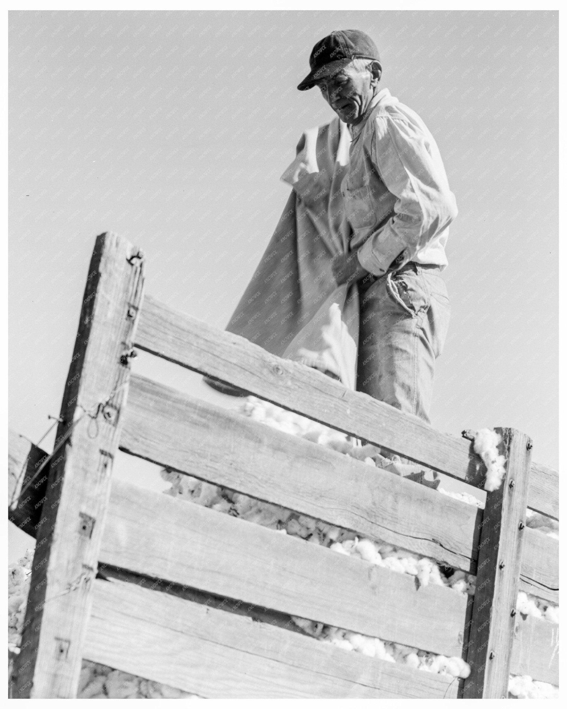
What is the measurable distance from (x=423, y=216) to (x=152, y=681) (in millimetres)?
2120

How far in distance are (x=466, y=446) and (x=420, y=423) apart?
24 cm

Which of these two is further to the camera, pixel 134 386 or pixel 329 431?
pixel 329 431

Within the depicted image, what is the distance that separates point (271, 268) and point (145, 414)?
2.04 meters

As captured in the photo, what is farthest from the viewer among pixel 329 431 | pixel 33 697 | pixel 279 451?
pixel 329 431

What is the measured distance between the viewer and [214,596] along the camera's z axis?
2334mm

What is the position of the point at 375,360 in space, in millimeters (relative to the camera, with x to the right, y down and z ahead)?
(391, 24, 3756)

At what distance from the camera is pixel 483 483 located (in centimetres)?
310

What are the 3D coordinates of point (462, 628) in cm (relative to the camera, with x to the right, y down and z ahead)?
(58, 90, 288)

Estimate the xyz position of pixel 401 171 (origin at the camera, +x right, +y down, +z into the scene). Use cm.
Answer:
(49, -75, 365)

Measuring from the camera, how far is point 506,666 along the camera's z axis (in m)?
2.90

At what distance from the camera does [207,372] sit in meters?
2.40

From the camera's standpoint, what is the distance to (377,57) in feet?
12.8

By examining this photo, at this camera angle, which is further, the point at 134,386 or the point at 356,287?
the point at 356,287

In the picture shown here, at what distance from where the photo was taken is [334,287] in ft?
12.9

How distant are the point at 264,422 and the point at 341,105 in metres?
1.68

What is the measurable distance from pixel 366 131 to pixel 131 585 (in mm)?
2388

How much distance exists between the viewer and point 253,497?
8.02 ft

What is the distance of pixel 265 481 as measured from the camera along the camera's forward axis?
2.47 metres

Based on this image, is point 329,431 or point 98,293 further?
point 329,431

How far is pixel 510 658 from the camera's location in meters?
2.92

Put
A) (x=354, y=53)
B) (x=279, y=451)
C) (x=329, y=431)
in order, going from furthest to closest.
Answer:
(x=354, y=53), (x=329, y=431), (x=279, y=451)

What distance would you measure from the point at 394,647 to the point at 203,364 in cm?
108
